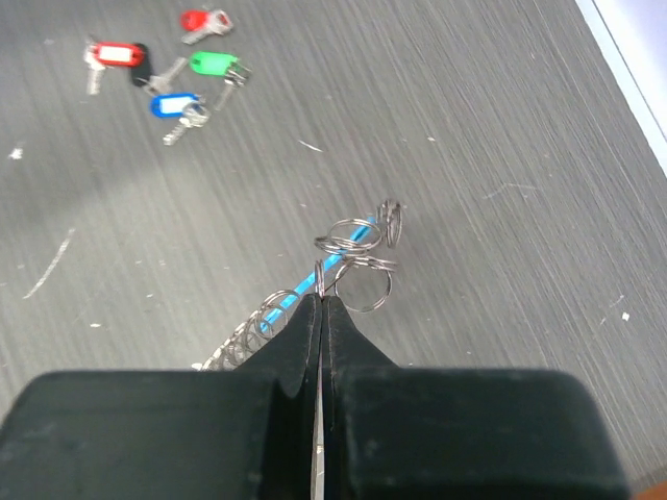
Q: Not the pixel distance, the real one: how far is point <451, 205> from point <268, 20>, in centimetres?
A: My estimate is 27.1 cm.
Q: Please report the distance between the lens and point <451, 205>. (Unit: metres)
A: About 0.410 m from the camera.
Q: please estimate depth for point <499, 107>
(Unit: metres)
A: 0.422 m or so.
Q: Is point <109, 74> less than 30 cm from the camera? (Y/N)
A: N.
